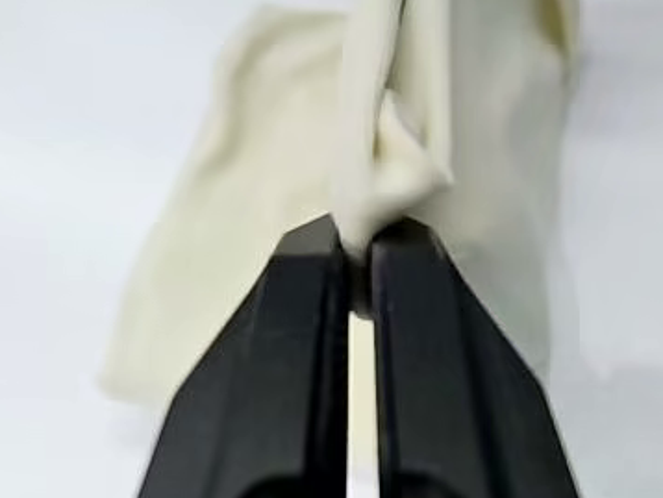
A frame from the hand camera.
Operator: Pixel <80, 400> is how far from the camera?
Options: 598 millimetres | 221 millimetres | 984 millimetres | 364 millimetres
Robot: 221 millimetres
Operator: Which is nearer to the camera, would you say: pixel <132, 326> or pixel <417, 311>?
Options: pixel <417, 311> | pixel <132, 326>
Robot: pixel <417, 311>
Operator: Depth of pixel <637, 243> from the viewer?
Options: 30 millimetres | 57 millimetres | 108 millimetres | 206 millimetres
Robot: 206 millimetres
Operator: Quick one: depth of pixel <421, 241>?
Options: 219 millimetres | 79 millimetres | 131 millimetres | 47 millimetres
Robot: 79 millimetres
